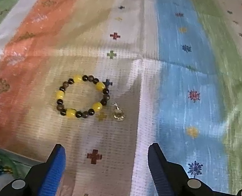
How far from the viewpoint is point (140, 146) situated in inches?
9.15

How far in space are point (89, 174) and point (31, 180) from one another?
15.0 centimetres

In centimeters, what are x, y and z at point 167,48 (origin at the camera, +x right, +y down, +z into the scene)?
(8.8, -9.5, 33.8)

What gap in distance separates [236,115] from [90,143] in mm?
239

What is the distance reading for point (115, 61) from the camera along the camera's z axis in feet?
1.016

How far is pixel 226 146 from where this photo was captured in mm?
243

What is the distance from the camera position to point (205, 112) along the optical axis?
10.60 inches

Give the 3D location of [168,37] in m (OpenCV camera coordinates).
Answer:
(0.096, -0.125, 0.356)

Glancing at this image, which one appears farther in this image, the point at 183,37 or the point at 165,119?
the point at 183,37

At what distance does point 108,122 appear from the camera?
25.4 centimetres

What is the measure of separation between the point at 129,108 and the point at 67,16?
271 mm

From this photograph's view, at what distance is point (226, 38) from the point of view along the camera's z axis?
15.06 inches

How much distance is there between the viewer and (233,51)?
0.357 meters

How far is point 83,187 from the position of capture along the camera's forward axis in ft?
0.674

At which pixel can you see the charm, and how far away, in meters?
(118,114), 0.259 meters

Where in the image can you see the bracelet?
(82,97)

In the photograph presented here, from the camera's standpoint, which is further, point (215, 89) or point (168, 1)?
point (168, 1)

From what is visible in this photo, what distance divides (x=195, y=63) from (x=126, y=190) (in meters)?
0.251

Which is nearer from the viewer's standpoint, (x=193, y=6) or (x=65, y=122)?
(x=65, y=122)
